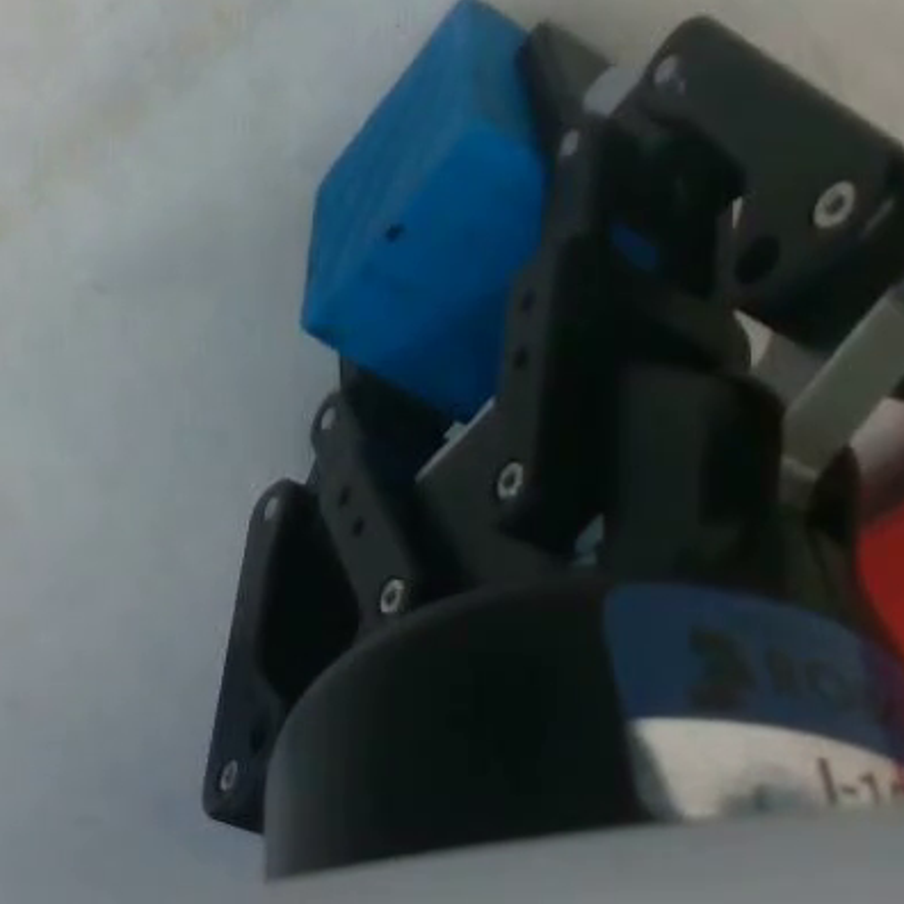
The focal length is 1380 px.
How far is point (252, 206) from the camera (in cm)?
27.7
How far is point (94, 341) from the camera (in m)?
0.299
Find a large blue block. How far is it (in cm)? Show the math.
Pixel: (430, 208)
Edges: (381, 374), (488, 8)
Size in pixels = sqrt((488 - 381)^2 + (374 - 8)^2) = 381 px
Actual size: about 6.6 cm
Distance from the camera = focal length * actual size / size in pixels = 1380 * 6.6 / 381 = 23.9 cm
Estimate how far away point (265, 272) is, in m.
0.286
